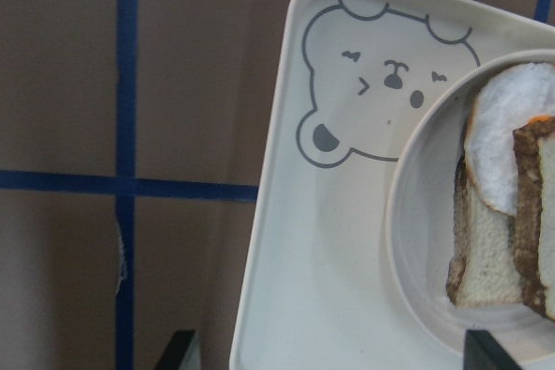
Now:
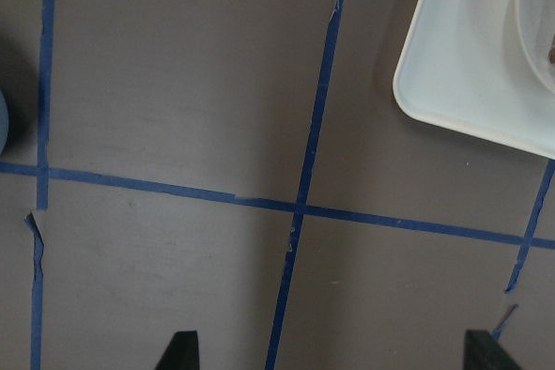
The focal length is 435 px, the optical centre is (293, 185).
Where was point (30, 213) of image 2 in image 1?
out of view
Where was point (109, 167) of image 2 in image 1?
out of view
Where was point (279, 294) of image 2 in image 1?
out of view
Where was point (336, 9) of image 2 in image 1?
[125, 276]
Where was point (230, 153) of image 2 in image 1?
out of view
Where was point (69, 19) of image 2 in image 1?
out of view
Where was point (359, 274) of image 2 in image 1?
out of view
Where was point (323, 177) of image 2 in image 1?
out of view
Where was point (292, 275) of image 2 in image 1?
out of view
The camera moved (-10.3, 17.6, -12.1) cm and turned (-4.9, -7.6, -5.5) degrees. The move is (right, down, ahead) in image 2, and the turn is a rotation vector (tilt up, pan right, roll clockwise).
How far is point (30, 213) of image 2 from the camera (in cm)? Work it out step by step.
In image 1: out of view, so can't triangulate
Estimated depth ≈ 40.8 cm
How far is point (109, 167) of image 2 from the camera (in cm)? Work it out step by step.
In image 1: out of view, so can't triangulate
Estimated depth ≈ 40.2 cm
